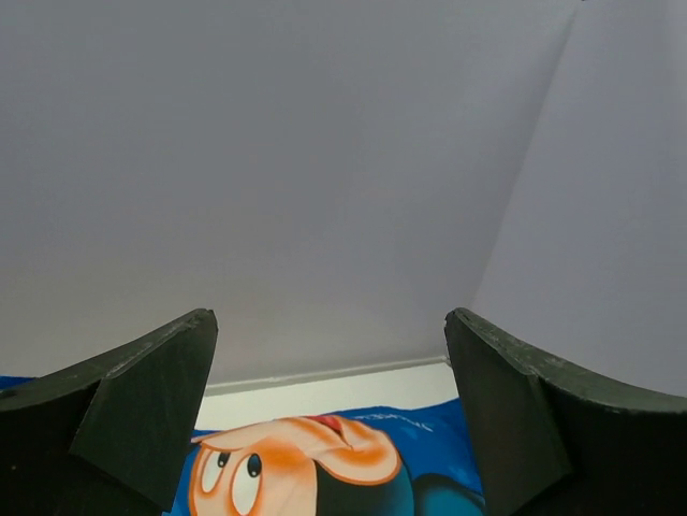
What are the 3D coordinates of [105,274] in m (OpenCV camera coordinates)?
(-0.402, 0.018, 0.696)

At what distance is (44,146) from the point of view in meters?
0.581

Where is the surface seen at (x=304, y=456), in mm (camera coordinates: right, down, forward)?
(-52, 235, 511)

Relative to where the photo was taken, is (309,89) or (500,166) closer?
(309,89)

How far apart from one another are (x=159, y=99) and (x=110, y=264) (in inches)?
11.06

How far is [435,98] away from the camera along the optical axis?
821 millimetres

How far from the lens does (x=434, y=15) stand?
29.21 inches

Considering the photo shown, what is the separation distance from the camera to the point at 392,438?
59.6 centimetres

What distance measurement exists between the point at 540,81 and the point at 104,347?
103.9 cm

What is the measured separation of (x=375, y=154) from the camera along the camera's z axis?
2.682 feet

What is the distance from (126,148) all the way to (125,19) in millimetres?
172

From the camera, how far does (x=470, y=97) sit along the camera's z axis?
33.67 inches

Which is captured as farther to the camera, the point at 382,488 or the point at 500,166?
the point at 500,166

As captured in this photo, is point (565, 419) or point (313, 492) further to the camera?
point (313, 492)

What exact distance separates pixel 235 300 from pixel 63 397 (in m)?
0.780

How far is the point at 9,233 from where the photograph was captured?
0.609 m

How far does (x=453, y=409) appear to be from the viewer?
731 millimetres

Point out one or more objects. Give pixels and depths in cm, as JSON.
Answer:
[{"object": "pillowcase", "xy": [322, 462], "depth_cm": 51.0}]
